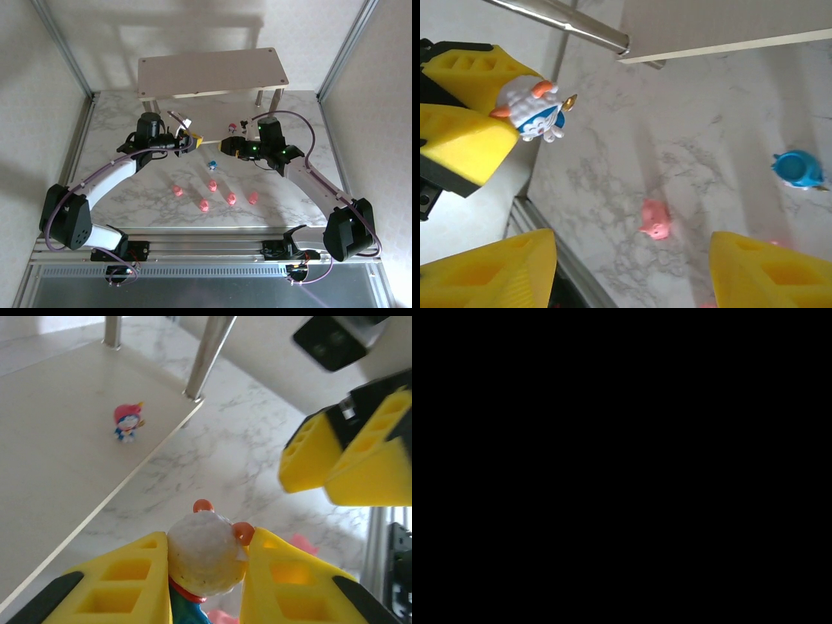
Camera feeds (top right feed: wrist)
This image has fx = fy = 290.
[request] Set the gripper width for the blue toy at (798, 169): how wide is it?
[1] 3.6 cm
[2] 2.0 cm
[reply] [1]
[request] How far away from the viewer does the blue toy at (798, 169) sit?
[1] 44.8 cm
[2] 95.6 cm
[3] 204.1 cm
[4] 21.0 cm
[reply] [4]
